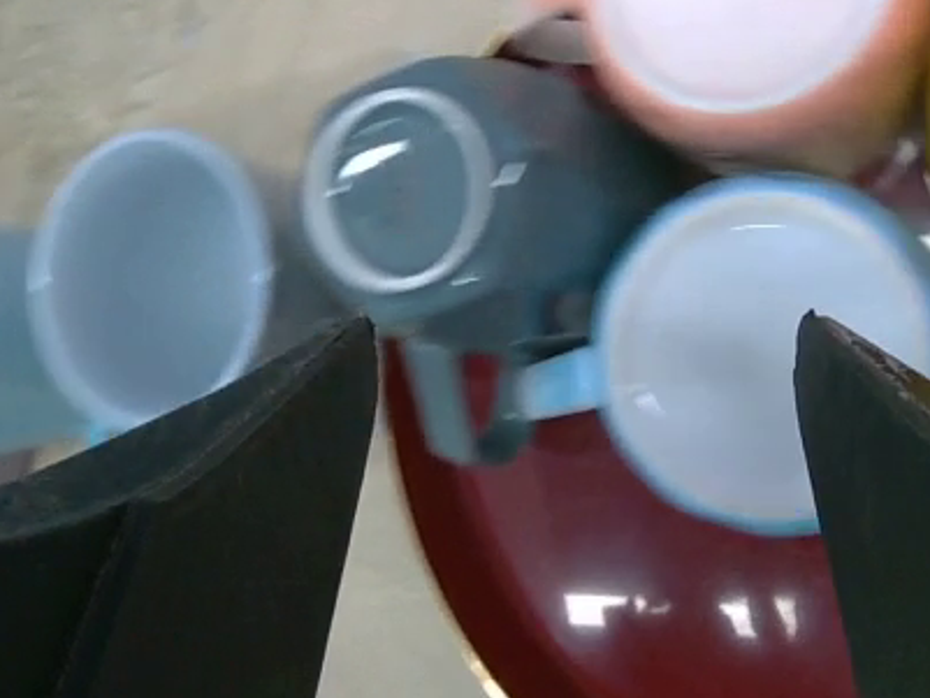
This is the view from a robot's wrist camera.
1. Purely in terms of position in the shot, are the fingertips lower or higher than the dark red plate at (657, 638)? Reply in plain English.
The fingertips are higher in the shot.
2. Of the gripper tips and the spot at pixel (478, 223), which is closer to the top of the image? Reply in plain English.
The spot at pixel (478, 223) is closer to the top edge than the gripper tips.
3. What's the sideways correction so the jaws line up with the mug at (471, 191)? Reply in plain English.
Compared with the fingertips, the mug at (471, 191) sits off to the side by 1.0 in left.
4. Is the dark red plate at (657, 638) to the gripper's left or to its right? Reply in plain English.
Measured against the claw, the dark red plate at (657, 638) lies right.
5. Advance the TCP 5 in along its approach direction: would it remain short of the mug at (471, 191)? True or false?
False
